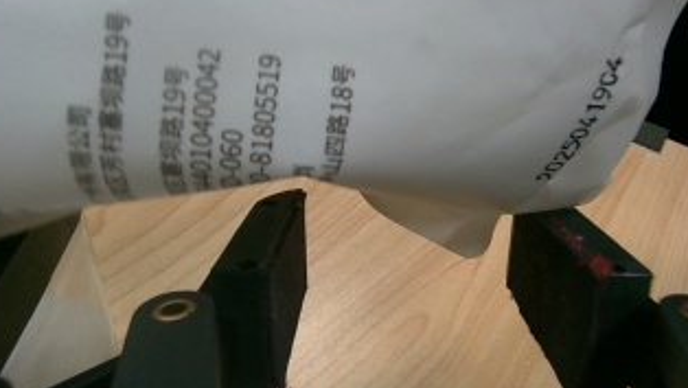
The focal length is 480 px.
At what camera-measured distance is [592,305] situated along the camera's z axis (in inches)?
2.70

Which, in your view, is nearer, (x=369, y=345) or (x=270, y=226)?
(x=270, y=226)

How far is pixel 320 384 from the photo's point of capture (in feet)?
0.503

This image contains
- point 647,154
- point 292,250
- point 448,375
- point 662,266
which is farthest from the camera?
point 647,154

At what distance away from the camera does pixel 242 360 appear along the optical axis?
7.4cm

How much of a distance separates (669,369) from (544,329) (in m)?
0.025

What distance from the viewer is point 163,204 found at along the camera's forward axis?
0.213m

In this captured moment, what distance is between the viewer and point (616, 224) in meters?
0.248

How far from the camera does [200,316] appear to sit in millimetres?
63

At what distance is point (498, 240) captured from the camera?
225 millimetres

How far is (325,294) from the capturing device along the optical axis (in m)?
0.184

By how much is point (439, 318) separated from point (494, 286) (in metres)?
0.033

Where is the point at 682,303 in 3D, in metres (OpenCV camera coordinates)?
(0.048, 0.015, 0.064)

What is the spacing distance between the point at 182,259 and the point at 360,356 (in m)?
0.079

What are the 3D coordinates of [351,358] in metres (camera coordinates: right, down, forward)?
(0.003, 0.057, 0.163)

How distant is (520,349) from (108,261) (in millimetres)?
159
